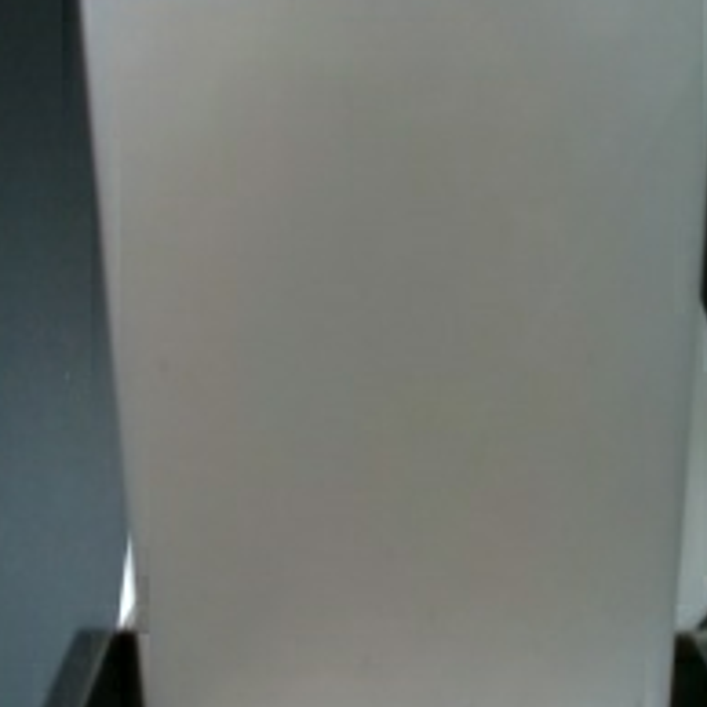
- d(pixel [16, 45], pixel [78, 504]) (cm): 10.3
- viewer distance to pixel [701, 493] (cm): 19.0
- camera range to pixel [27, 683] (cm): 24.9
